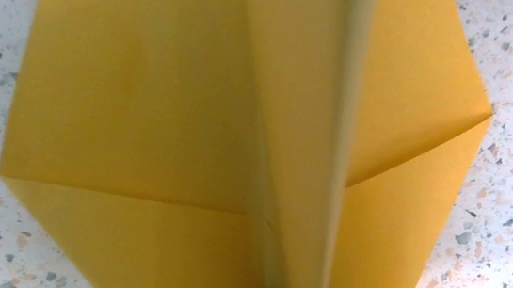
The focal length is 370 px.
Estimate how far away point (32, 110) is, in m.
0.07
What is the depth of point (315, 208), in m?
0.08
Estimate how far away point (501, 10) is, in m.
0.09
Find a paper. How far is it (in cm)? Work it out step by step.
Pixel: (206, 93)
Edges: (18, 83), (454, 197)
Size in the image = √((454 − 18)² + (197 − 83)²) = 451 px
True size ≈ 10.3 cm
Depth = focal length × true size ÷ size in the image = 370 × 10.3 ÷ 451 = 8.5 cm
